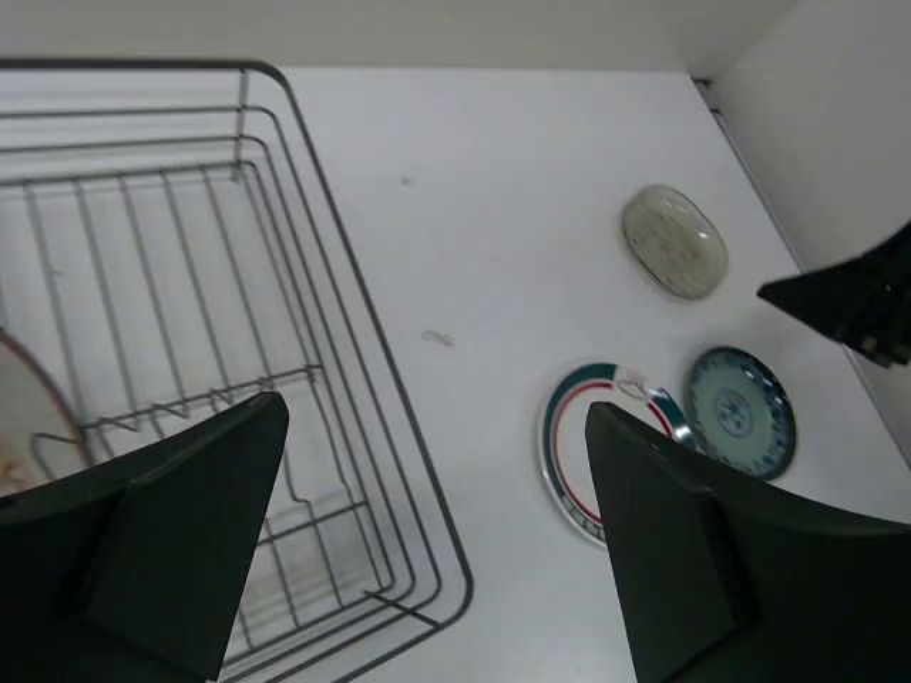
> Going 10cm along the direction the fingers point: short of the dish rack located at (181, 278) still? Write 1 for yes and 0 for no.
1
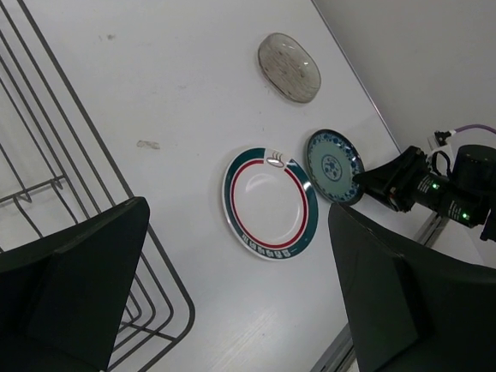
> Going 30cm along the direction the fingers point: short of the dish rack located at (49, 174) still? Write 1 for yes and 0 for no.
0
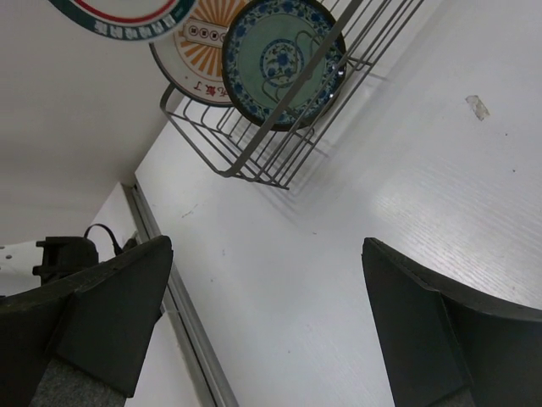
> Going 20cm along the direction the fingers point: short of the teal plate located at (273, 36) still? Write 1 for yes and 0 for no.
1
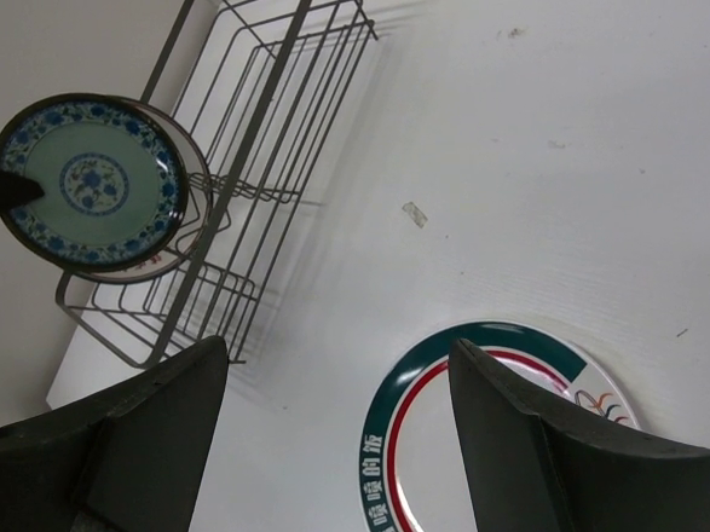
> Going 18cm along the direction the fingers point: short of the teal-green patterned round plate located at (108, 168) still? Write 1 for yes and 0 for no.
1
